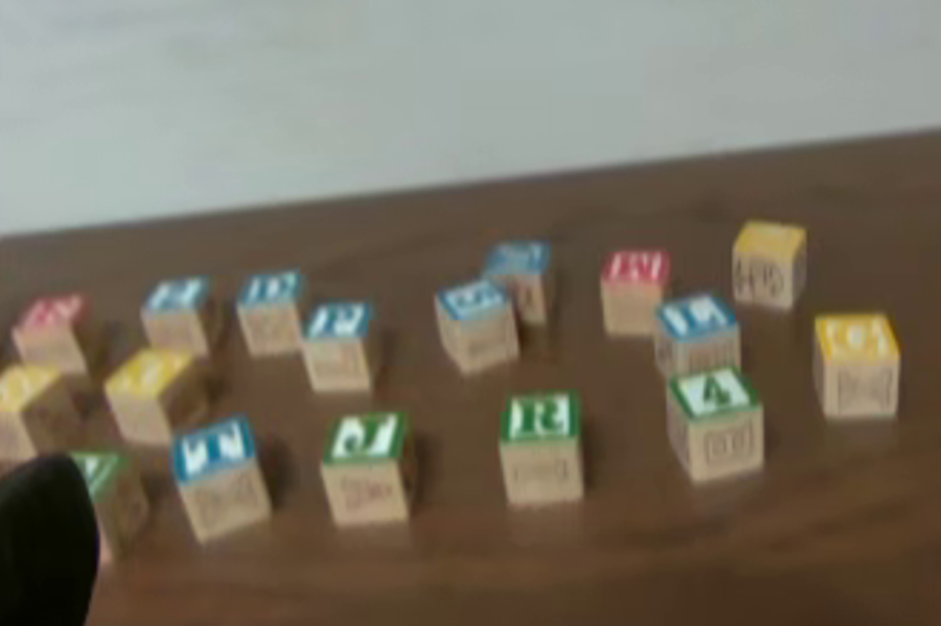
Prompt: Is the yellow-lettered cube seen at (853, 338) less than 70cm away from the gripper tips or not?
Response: yes

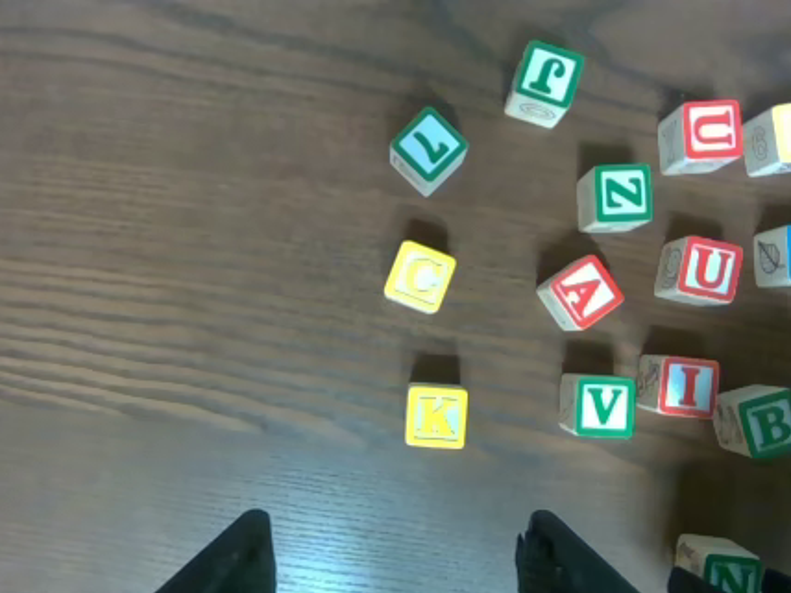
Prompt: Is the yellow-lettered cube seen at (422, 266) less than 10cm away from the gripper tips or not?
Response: no

